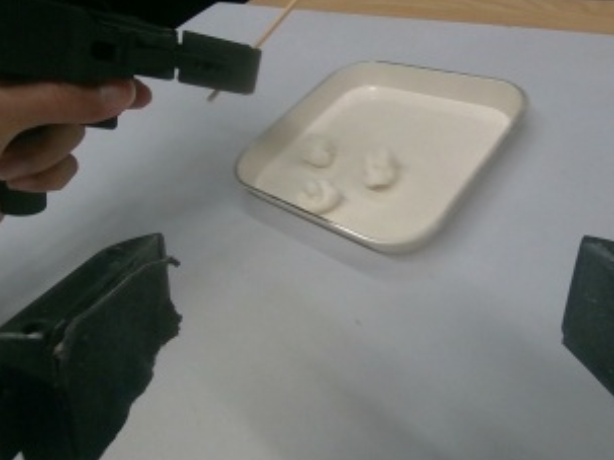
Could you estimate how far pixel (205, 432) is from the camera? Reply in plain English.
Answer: Roughly 19.8 cm.
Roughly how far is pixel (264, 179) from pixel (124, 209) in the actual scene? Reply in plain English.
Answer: About 11.0 cm, straight-line.
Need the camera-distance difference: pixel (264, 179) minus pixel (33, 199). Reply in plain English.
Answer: About 7.4 cm.
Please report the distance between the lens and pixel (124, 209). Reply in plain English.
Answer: Around 33.0 cm.
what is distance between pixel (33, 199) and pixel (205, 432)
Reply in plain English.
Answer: It's about 14.8 cm.
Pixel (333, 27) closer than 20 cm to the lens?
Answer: No.
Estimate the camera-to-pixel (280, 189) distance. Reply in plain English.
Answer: Close to 29.4 cm.
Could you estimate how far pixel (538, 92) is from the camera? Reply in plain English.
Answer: Its depth is about 29.0 cm.
